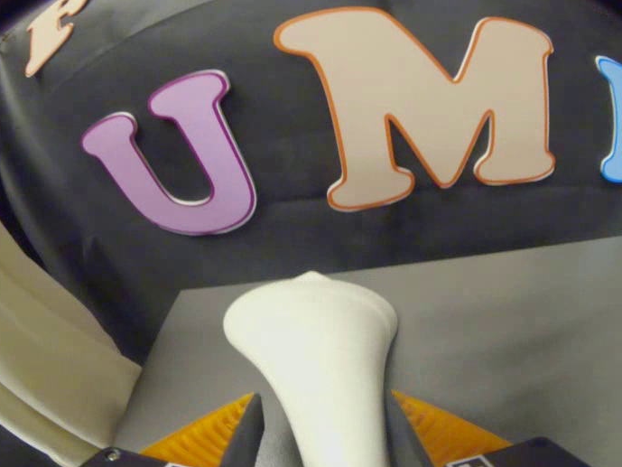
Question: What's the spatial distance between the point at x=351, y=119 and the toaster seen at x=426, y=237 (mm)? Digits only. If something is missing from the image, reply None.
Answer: None

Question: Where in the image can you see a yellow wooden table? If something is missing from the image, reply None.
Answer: None

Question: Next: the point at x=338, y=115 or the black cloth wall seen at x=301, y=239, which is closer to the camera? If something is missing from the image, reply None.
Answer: point at x=338, y=115

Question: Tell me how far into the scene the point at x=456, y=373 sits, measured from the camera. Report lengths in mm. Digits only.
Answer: 185

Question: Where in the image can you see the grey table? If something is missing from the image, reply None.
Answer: x=535, y=339

